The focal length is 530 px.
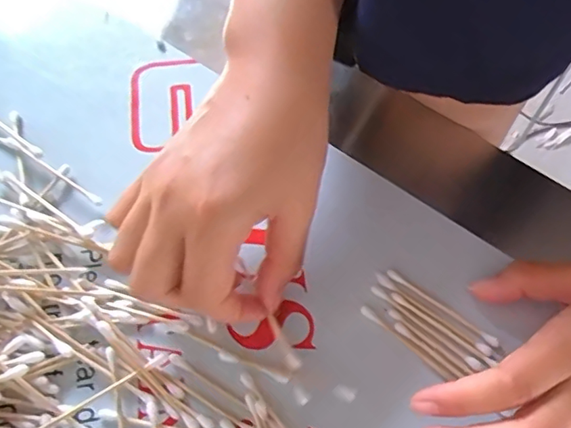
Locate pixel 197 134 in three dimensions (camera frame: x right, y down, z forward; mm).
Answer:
(-39, -36, 251)

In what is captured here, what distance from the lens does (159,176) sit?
0.827 ft

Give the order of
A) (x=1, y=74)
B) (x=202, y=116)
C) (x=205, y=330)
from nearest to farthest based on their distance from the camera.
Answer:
(x=202, y=116), (x=205, y=330), (x=1, y=74)

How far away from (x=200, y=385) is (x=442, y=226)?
6.15 inches

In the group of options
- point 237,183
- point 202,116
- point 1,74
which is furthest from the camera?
point 1,74

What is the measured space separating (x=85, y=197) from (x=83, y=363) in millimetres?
96

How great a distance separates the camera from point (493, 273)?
28.3 cm

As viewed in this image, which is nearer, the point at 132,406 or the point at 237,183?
the point at 237,183

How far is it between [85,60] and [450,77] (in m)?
0.237

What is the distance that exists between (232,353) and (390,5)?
18.7 cm

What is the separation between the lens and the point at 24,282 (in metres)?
0.282

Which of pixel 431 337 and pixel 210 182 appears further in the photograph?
pixel 431 337

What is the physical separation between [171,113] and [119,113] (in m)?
0.034

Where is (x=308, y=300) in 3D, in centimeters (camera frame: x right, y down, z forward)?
(1.3, 4.8, 29.0)

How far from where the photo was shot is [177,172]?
9.61 inches

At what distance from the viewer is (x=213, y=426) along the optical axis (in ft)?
0.864

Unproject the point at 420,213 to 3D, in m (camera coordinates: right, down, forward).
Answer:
(0.078, 0.000, 0.298)

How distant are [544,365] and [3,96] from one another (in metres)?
0.349

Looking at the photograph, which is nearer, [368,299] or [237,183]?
[237,183]

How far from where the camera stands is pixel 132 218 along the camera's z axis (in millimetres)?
260

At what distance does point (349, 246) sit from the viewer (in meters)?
0.298

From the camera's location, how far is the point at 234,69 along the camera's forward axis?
26.1cm

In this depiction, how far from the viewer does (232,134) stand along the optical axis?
0.800ft
